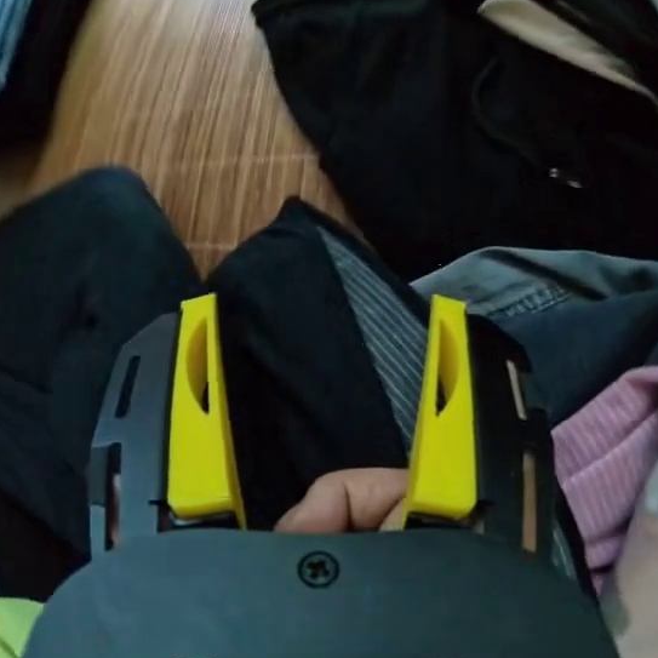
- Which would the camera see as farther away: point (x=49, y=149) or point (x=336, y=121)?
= point (x=49, y=149)
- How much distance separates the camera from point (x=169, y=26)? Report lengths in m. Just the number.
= 0.241
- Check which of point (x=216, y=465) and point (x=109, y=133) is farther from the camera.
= point (x=109, y=133)
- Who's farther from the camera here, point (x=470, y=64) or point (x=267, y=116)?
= point (x=267, y=116)
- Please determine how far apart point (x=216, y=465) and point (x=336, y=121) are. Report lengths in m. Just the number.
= 0.207
